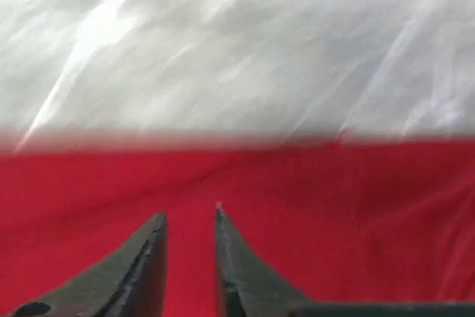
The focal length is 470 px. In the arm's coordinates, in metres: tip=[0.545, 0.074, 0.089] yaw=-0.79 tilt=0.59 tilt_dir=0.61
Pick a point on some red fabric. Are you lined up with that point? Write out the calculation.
Red fabric: at (412, 221)
Going straight down, the gripper lands at: (179, 170)
Offset right in the picture ≈ 0.114 m
Offset up in the picture ≈ -0.031 m
Picture right, in the arm's axes = (cos(yaw), sin(yaw)) = (cos(-0.79), sin(-0.79)) = (0.704, -0.710)
Picture up, in the arm's axes = (-sin(yaw), cos(yaw)) = (0.710, 0.704)
Move = offset right × picture right + offset up × picture up = 0.114 × (0.704, -0.710) + (-0.031) × (0.710, 0.704) = (0.058, -0.103) m
New position = tip + move = (0.545, 0.074) + (0.058, -0.103) = (0.603, -0.029) m
Length of the move = √(0.058² + (-0.103)²) = 0.118 m
Lined up (within 0.02 m)? 0.118 ≥ 0.02, so no
